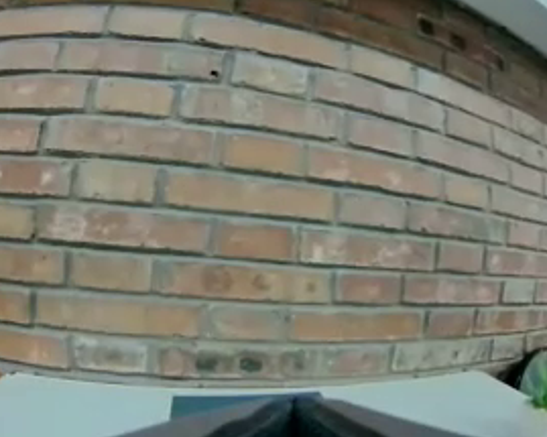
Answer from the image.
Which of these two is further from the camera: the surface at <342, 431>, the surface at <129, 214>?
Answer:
the surface at <129, 214>
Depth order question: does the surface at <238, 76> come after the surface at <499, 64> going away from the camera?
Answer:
no
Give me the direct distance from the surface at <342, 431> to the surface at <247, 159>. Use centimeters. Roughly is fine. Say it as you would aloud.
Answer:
thirty-six centimetres
